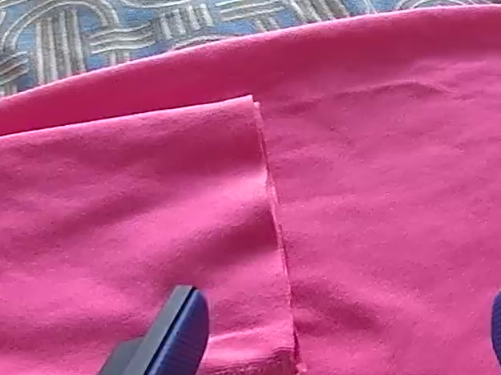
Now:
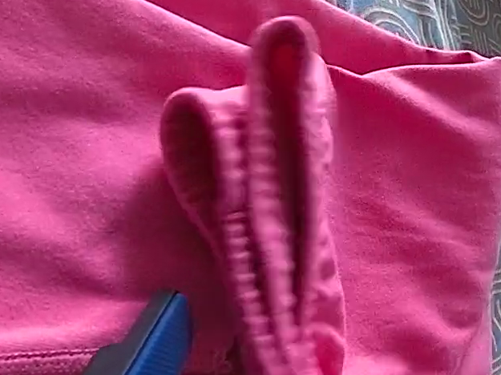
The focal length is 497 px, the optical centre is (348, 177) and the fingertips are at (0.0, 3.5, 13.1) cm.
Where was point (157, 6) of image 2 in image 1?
[159, 110]
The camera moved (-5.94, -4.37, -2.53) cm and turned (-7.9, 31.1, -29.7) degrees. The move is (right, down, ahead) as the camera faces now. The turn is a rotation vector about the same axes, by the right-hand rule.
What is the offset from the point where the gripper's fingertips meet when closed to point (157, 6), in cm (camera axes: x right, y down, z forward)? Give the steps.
Match in image 1: (159, 110)
Lens distortion: noticeable, but triangulation still works here
Without the rotation = (159, 110) rotated by (7.9, -31.1, 29.7) degrees = (-161, -235)
Shift in x = -161 - 157 = -318 px
Pixels from centre = -161 - 348 = -509 px
Depth = (focal length * move right - pixels from centre * move ahead) / shift = (497 * (-5.94) - (-509) * (-2.53)) / (-318) = (-2952.18 - 1287.77) / (-318) = -4239.95 / (-318) = 13.3 cm
Right of the camera: about -5.7 cm
Down from the camera: about -5.1 cm
From the fingertips = (right, down, depth) - fingertips = (-5.7, -5.1, 13.3) - (0.0, 3.5, 13.1) = (-5.7, -8.6, 0.2) cm
Would closing now pinch that exact spot? no
